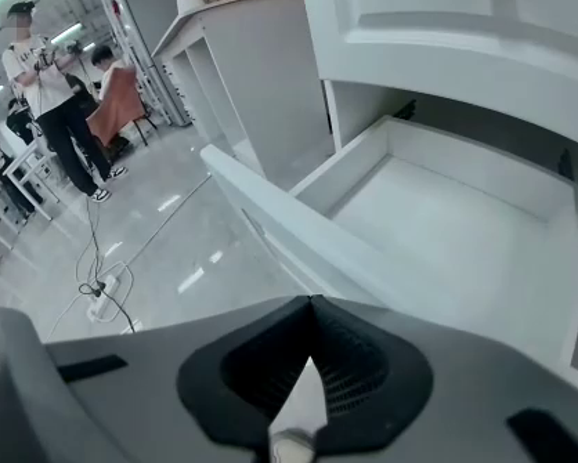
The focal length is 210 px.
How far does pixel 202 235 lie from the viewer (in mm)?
898

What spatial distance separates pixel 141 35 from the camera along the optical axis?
1.130 metres

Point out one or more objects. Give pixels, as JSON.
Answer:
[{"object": "drawer", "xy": [458, 217]}]

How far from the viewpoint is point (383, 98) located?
0.317 metres

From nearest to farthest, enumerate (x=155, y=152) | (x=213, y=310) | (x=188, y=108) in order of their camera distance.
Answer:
(x=213, y=310) < (x=188, y=108) < (x=155, y=152)

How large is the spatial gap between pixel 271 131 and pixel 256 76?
0.797 feet

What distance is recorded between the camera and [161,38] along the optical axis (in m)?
1.229

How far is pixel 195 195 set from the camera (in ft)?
3.594

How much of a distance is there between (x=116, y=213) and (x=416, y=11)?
1769 millimetres

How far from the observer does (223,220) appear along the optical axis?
0.914m

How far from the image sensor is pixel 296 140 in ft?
3.133

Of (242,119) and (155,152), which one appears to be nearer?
(242,119)

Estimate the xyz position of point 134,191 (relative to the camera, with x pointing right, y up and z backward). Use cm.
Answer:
(-115.7, 26.0, -138.5)

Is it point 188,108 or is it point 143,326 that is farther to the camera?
point 188,108

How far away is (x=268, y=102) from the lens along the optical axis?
0.758 m

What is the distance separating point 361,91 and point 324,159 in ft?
2.290

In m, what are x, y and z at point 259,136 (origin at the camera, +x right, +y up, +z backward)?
(-0.131, 0.397, -0.823)

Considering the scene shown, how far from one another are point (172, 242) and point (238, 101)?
68.2 cm
